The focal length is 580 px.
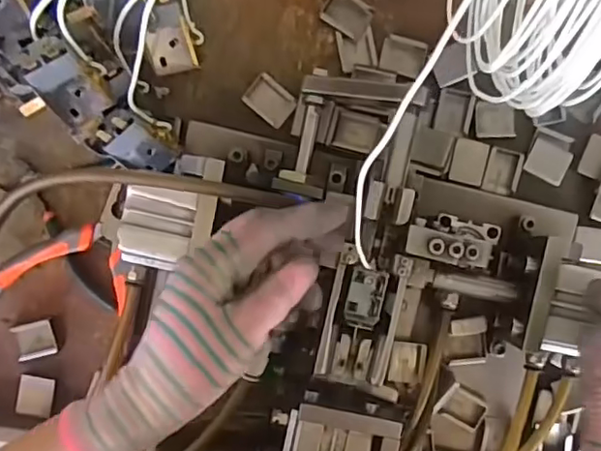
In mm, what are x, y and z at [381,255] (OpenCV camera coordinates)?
(56, 21, 392)

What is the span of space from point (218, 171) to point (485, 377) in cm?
25.9

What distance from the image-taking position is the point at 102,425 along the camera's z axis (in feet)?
0.952

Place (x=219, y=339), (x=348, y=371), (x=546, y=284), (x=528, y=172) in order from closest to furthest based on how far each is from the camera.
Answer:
(x=219, y=339)
(x=546, y=284)
(x=348, y=371)
(x=528, y=172)

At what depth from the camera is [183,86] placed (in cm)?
46.1

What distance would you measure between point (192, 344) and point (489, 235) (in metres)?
0.213

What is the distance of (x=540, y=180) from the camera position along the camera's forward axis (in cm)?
43.3

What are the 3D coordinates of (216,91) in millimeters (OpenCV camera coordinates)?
(-60, -98, 461)

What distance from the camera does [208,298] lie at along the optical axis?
0.298m

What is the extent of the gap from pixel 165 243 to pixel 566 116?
0.312m

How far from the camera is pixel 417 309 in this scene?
43.0cm

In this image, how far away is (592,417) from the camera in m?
0.279

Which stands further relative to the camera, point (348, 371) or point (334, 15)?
point (334, 15)

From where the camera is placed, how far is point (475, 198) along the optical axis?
0.434m

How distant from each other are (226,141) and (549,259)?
0.808ft

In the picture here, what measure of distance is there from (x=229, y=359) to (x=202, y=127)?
0.218 m

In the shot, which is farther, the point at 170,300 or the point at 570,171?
the point at 570,171

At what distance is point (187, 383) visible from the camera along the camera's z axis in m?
0.292

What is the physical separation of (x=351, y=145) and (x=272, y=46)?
95 millimetres

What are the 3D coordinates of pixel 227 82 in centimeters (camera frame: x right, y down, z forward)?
(-5.2, -10.4, 46.1)

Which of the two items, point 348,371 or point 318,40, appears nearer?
point 348,371

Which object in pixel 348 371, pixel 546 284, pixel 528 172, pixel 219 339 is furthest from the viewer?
pixel 528 172

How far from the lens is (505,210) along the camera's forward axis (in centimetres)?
43.3
